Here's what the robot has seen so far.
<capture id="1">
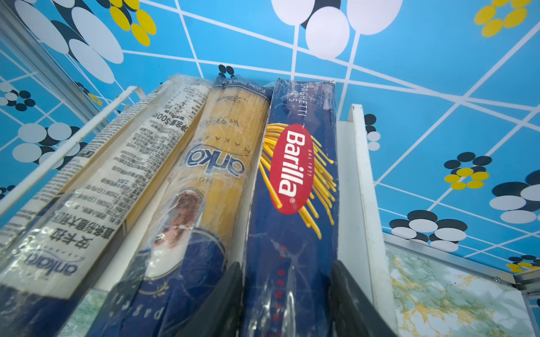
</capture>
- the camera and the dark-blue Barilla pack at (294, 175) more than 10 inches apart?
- Nope.
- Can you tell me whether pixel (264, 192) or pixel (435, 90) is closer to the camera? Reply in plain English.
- Pixel (264, 192), by the look of it.
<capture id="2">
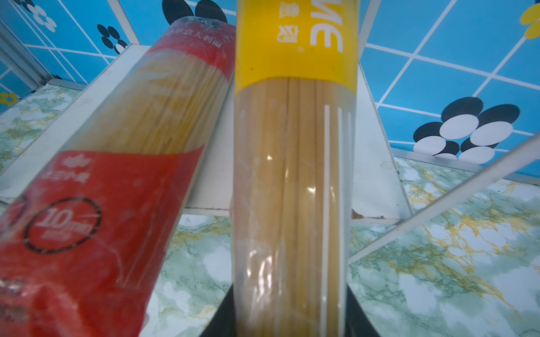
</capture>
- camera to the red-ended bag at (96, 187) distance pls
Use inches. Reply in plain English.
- It's 3.3 inches away.
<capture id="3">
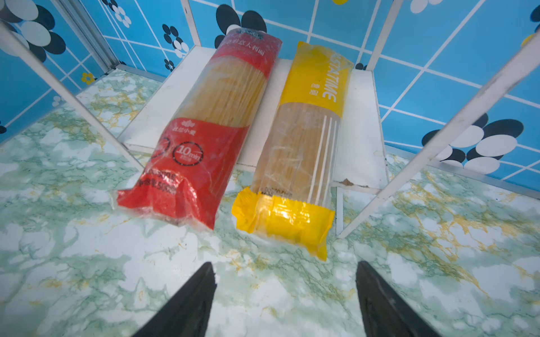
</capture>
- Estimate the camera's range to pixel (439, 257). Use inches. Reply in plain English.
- Looks like 12.1 inches.
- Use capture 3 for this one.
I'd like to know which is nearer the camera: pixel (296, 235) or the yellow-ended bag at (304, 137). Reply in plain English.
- I'd say pixel (296, 235).
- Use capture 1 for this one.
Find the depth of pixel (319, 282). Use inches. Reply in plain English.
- 3.7 inches, roughly.
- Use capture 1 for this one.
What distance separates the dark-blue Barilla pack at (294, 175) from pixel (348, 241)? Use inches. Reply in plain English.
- I'd say 2.8 inches.
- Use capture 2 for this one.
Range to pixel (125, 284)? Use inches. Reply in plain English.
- Estimated at 3.1 inches.
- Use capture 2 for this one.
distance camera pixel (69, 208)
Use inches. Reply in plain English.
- I'd estimate 3.0 inches.
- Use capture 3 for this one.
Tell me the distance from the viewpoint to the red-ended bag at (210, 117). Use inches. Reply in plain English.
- Close to 6.7 inches.
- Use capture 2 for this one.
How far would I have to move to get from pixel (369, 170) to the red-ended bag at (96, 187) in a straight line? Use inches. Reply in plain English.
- Around 6.5 inches.
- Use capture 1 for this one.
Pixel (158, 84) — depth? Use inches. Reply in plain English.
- That's 16.1 inches.
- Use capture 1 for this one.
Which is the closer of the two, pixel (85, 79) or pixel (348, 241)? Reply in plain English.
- Pixel (348, 241), I think.
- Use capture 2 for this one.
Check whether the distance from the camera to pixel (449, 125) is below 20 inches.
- Yep.
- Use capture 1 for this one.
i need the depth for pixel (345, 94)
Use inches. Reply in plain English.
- The camera is 11.2 inches from pixel (345, 94).
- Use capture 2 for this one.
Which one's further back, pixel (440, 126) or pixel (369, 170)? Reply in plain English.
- pixel (440, 126)
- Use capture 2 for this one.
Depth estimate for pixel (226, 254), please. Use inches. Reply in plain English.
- Looks like 10.2 inches.
